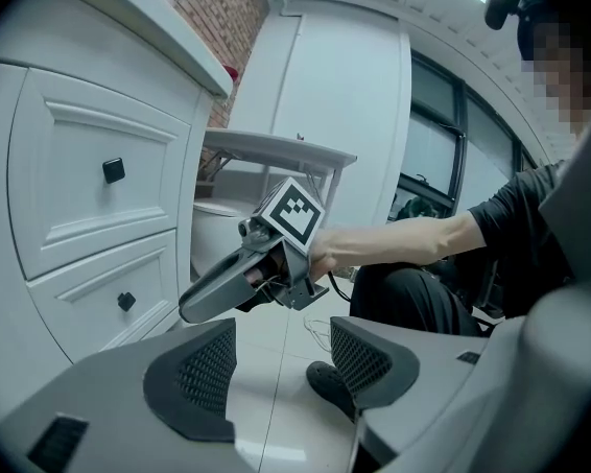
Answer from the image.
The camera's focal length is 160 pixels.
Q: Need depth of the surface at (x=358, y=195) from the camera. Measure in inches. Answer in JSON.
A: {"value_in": 44}
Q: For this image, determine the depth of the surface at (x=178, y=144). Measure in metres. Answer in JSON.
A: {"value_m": 0.23}
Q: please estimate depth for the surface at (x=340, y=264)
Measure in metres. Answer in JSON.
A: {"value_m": 0.24}
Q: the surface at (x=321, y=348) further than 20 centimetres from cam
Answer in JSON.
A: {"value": true}
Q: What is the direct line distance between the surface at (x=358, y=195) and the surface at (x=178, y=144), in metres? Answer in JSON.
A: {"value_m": 1.13}
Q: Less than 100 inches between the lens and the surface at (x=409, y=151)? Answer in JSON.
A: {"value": true}
